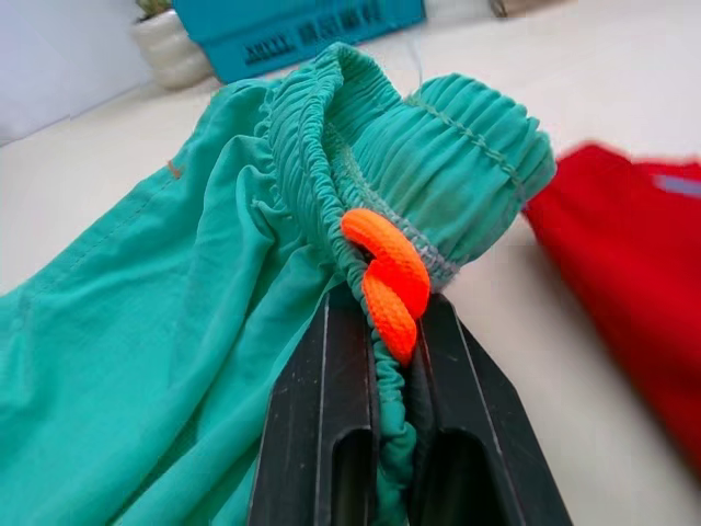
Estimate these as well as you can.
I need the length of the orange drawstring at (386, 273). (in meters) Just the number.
0.024
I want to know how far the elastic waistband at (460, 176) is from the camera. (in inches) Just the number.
3.0
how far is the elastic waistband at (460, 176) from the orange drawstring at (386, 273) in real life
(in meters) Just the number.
0.023
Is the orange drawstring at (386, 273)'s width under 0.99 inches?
Yes
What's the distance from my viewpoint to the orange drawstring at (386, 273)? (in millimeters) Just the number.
69
